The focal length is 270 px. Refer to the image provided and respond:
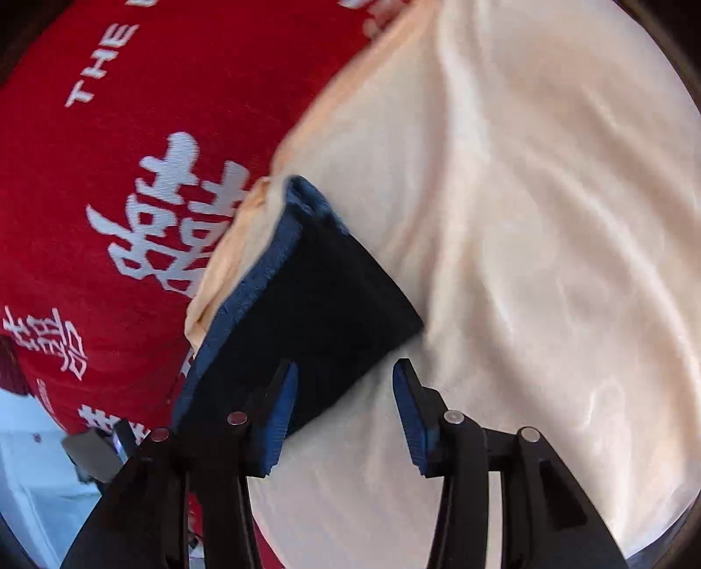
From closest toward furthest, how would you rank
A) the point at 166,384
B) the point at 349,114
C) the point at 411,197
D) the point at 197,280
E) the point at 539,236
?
the point at 539,236, the point at 411,197, the point at 349,114, the point at 197,280, the point at 166,384

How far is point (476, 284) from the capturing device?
12.7 centimetres

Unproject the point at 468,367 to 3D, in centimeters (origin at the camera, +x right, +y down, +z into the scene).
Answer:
(6.6, 3.7, 12.8)

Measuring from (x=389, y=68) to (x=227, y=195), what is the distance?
21.1 cm

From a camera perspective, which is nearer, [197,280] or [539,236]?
[539,236]

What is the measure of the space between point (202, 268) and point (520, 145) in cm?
34.9

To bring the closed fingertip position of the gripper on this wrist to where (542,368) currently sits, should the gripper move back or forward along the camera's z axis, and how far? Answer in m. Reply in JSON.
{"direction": "back", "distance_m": 0.022}

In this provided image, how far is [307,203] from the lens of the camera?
20.1 cm

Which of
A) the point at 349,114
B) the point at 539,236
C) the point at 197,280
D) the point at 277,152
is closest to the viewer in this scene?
the point at 539,236

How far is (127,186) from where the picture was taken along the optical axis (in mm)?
197

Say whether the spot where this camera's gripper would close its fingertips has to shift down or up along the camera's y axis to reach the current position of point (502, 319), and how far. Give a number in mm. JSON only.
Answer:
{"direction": "up", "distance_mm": 25}

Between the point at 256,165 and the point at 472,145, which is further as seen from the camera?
the point at 256,165

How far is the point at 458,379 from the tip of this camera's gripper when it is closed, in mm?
61

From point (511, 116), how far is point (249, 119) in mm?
229

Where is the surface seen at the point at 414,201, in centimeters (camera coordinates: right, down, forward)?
(4.4, -5.8, 15.3)

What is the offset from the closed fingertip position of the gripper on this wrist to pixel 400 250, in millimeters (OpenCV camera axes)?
(33, -64, 25)

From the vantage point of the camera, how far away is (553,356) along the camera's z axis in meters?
0.105

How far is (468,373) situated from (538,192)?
0.108 m

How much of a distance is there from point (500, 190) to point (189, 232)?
303 mm

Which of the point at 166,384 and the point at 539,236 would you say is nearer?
the point at 539,236

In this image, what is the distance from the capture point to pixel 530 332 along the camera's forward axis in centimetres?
11.3

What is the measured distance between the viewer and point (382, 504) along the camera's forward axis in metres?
0.137

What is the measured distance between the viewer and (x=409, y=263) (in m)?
0.150

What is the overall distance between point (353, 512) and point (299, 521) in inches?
3.15

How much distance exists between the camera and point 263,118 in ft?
0.710

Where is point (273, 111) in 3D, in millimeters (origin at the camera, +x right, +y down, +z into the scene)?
(-70, -185, 216)

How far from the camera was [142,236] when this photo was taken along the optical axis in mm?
240
